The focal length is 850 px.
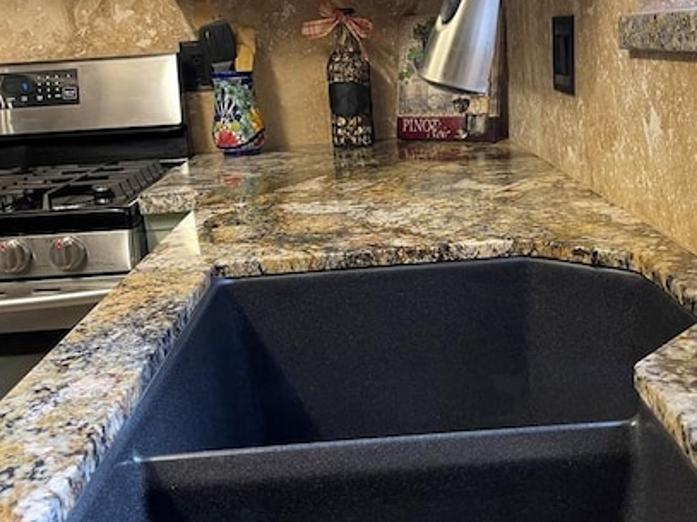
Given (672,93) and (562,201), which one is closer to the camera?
(672,93)

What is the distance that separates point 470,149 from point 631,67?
83 cm

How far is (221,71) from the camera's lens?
2.12 metres

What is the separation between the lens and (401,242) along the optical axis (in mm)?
1079

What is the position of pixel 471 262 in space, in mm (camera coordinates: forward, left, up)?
(1050, -154, -2)

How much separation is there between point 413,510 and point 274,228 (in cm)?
63

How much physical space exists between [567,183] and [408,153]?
0.61 meters

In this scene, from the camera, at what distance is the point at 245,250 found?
110cm

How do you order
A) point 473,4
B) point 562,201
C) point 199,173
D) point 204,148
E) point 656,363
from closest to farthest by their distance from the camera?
point 473,4 < point 656,363 < point 562,201 < point 199,173 < point 204,148

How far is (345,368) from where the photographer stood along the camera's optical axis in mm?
1064

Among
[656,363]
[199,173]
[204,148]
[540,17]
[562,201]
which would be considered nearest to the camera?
[656,363]

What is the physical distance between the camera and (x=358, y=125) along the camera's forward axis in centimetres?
214

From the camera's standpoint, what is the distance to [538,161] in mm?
1652

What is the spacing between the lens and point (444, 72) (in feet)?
1.76

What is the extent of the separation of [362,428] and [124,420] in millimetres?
472

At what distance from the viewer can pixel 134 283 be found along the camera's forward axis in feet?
3.24

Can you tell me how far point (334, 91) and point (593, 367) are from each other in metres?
1.32

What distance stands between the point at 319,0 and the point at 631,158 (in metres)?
1.30

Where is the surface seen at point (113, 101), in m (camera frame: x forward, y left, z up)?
(2.09, 0.58, 0.39)

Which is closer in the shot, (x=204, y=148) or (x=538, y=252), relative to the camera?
(x=538, y=252)

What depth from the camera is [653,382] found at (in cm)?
60

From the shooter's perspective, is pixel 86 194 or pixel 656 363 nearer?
pixel 656 363

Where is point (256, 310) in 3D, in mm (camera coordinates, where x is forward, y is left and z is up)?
(1046, 113, -61)
